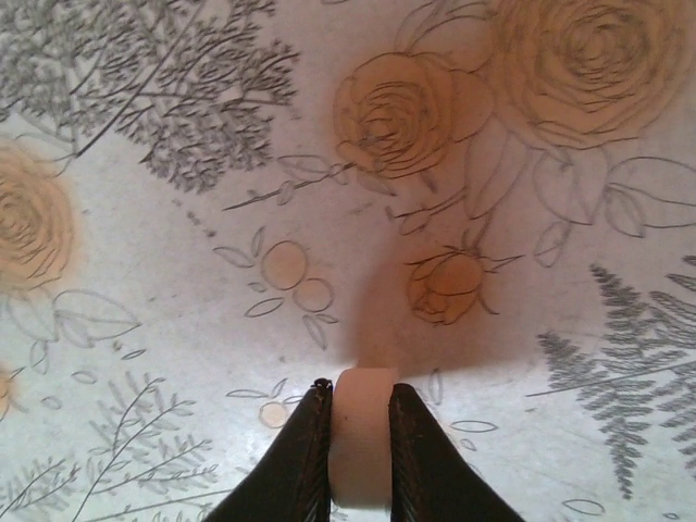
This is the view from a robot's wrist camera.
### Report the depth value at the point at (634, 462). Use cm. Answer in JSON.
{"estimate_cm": 10.2}

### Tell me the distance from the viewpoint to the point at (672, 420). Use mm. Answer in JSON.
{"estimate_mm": 98}

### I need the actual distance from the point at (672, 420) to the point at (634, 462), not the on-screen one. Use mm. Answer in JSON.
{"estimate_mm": 14}

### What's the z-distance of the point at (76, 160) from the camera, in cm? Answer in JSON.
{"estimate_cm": 10.5}

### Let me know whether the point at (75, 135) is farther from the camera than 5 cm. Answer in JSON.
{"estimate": true}

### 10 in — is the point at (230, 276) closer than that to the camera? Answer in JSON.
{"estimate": true}

